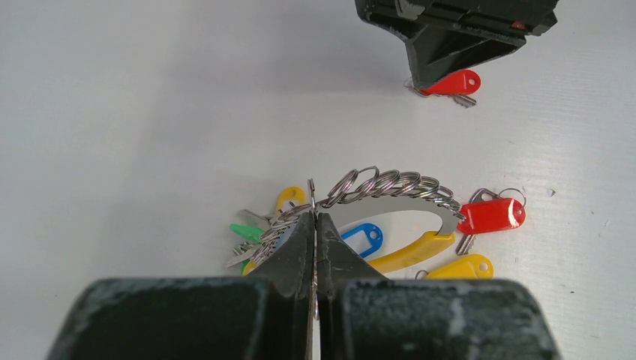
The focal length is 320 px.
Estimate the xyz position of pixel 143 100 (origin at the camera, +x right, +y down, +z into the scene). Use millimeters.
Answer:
(-168, -78, 304)

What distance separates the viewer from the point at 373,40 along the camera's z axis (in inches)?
11.11

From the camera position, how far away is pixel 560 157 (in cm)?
23.7

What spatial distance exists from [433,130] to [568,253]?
4.99 inches

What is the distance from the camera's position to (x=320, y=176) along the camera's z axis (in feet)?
0.855

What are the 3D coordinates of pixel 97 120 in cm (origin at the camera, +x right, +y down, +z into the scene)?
(-21.3, -6.0, 30.6)

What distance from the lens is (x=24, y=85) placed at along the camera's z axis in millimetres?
330

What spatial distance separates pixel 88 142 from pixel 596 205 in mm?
424

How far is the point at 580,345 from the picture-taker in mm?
207

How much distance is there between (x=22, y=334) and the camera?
26.6 centimetres

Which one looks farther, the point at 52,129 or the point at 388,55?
the point at 52,129

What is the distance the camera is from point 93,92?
315 mm

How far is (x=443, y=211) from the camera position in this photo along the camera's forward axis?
0.539 feet

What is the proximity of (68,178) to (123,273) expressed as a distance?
0.109m

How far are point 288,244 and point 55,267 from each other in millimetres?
282

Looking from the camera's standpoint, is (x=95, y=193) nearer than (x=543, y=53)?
No

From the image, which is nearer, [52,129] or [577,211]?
[577,211]
